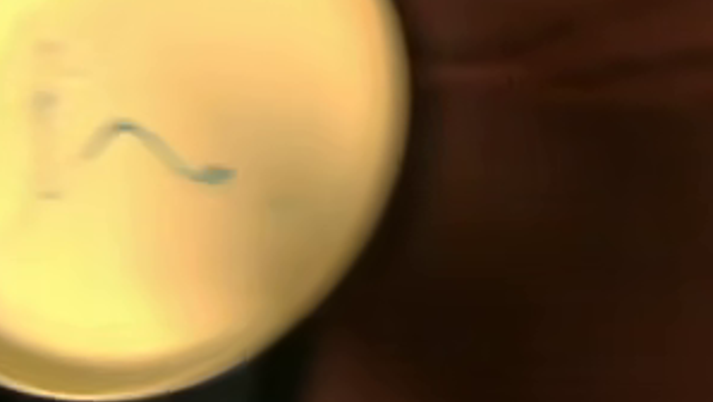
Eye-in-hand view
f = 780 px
- distance from camera to the point at column 65, row 187, in cm? Use a full sentence.
- The camera depth at the point at column 65, row 187 is 25.3 centimeters.
- What's the camera depth reading for the yellow plate at column 139, row 125, in cm? Use a full sentence.
- Measured from the camera, the yellow plate at column 139, row 125 is 25.6 centimeters away.
- What's the distance from my viewpoint to the point at column 348, row 132, in cm? Use a full sentence.
- The range from the camera to the point at column 348, row 132 is 23.8 centimeters.
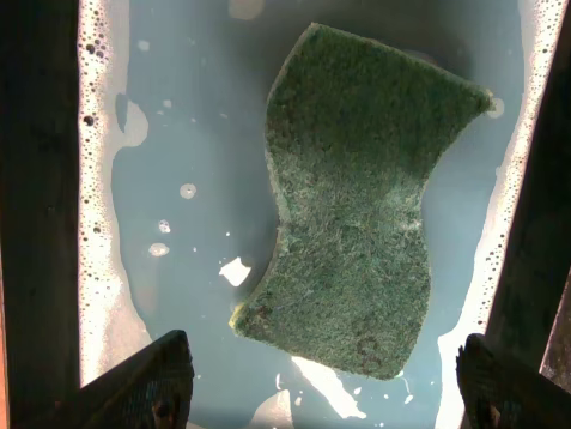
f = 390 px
- distance from camera to the point at column 424, row 358, in cm? Use a full sentence.
- The camera depth at the point at column 424, row 358 is 17.0 centimeters.
- What's the camera depth reading for the basin at column 30, row 215, in cm? Use a full sentence.
- Measured from the camera, the basin at column 30, row 215 is 13.8 centimeters away.
- What's the distance from my viewpoint to the point at column 323, row 206, in cm? Use a full sentence.
- The range from the camera to the point at column 323, row 206 is 13.6 centimeters.
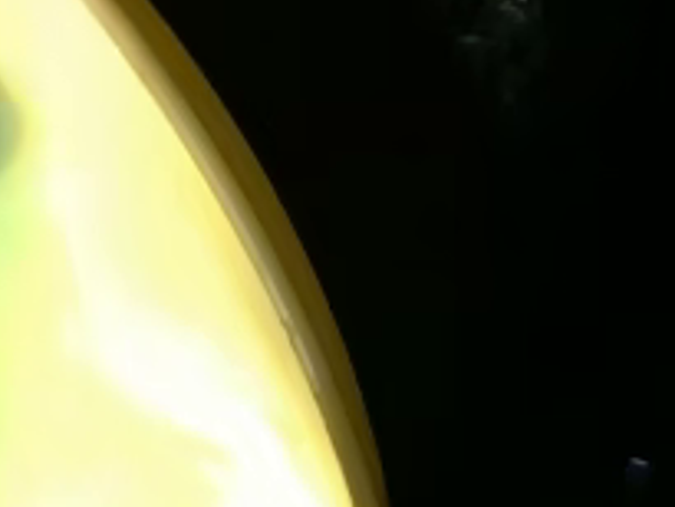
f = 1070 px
- distance from camera to the point at column 136, row 449, in cm? Use a full sentence.
- The camera depth at the point at column 136, row 449 is 10.5 centimeters.
- What's the camera depth reading for the point at column 74, row 442, in cm? Use a full sentence.
- Measured from the camera, the point at column 74, row 442 is 10.7 centimeters away.
- What's the distance from my viewpoint to the point at column 67, row 360, in cm? Use a full sentence.
- The range from the camera to the point at column 67, row 360 is 10.3 centimeters.
